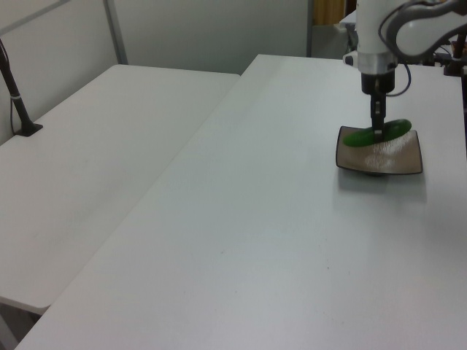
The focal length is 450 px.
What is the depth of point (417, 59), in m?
0.873
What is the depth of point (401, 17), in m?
0.847
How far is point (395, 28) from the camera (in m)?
0.855
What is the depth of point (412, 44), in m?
0.844
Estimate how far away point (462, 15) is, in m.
0.802
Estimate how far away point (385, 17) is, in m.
0.928
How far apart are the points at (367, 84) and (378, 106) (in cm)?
5.6
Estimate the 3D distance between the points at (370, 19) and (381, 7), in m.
0.030
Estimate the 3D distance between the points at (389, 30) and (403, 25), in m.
0.034
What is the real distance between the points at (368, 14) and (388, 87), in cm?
17.7
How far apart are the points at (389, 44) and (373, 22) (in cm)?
8.1
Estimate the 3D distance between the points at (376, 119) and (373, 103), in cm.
3.8
